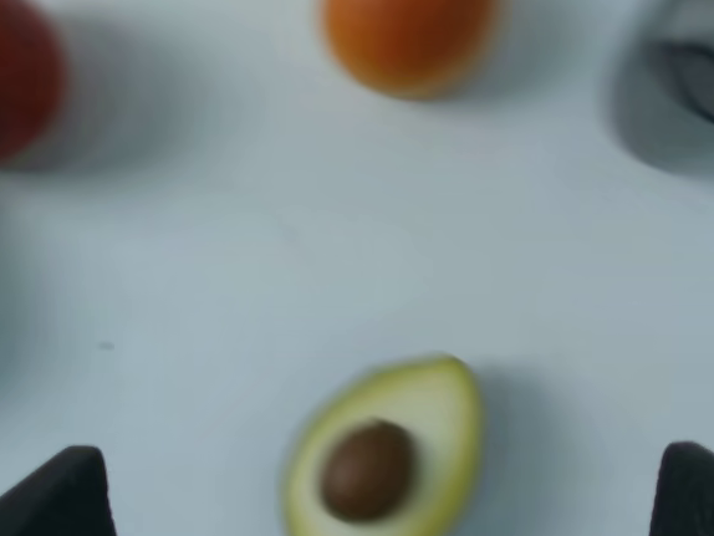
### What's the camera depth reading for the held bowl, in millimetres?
Held bowl not visible

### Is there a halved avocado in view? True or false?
True

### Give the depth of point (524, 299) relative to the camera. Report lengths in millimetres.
296 millimetres

